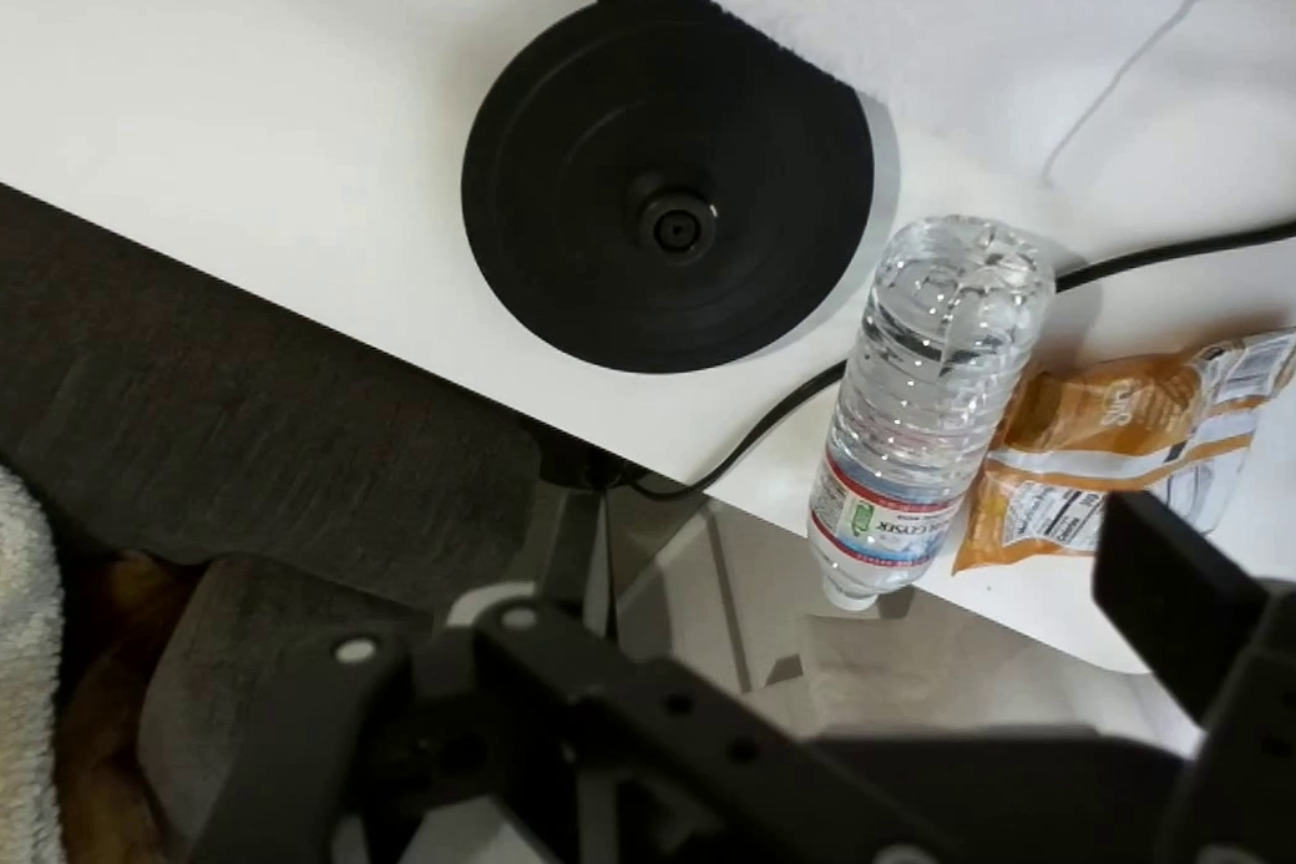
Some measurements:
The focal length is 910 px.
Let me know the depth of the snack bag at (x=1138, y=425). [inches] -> Looks like 15.7 inches.
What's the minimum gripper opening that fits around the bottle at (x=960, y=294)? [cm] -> Somewhere near 6.1 centimeters.
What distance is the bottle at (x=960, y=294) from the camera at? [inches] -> 12.3 inches, roughly.
